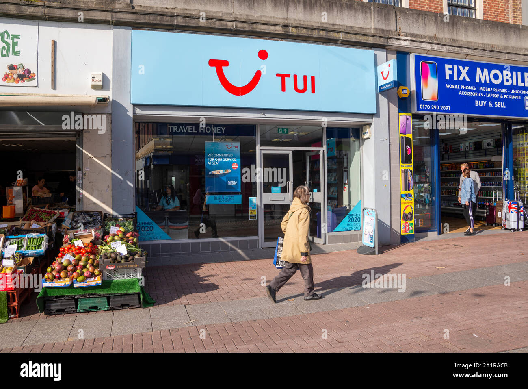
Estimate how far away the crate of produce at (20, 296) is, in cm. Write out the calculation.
Opposite edges: (6, 291), (32, 290)
Physical span ≈ 36.5 cm
Span in pixels = sqrt((32 - 6)^2 + (291 - 290)^2) = 26 px
Focal length ≈ 380 px
Distance from the camera = focal length * physical span / span in pixels = 380 * 36.5 / 26 = 533.5 cm
